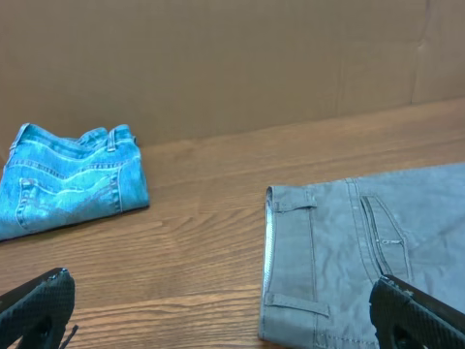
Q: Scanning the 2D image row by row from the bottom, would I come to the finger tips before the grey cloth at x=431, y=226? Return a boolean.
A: True.
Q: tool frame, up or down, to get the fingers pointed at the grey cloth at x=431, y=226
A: Down.
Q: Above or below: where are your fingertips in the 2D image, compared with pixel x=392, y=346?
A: Above.
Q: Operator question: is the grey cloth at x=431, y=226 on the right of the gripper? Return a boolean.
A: True
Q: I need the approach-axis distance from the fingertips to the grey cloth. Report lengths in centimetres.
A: 18.6 cm.
